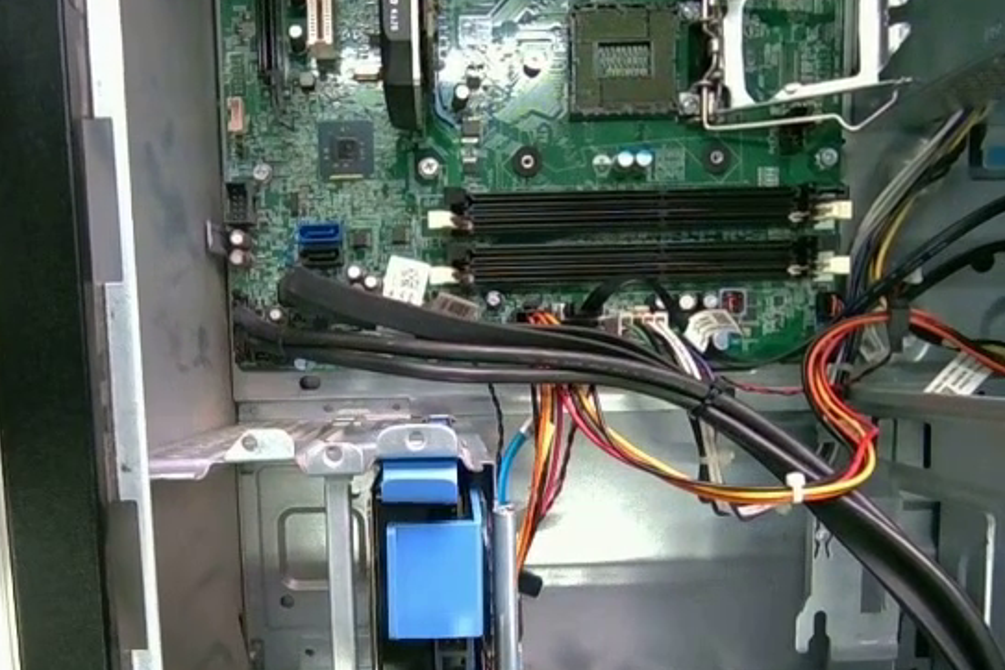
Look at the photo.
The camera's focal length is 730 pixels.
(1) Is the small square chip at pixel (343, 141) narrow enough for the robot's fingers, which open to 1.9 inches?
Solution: yes
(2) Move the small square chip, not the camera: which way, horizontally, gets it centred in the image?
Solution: right
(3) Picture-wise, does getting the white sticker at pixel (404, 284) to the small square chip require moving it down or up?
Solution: up
